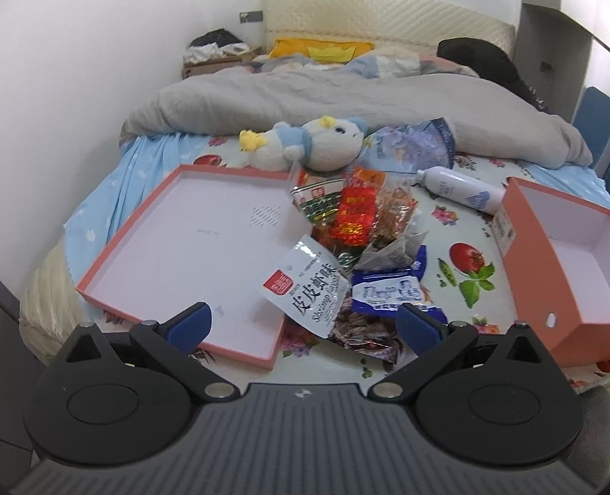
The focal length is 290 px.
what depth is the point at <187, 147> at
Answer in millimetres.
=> approximately 678 mm
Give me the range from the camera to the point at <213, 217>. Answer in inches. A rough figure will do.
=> approximately 19 in
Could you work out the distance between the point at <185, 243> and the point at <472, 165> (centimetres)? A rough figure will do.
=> approximately 69 cm
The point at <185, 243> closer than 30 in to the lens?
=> yes
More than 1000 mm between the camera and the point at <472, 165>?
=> no
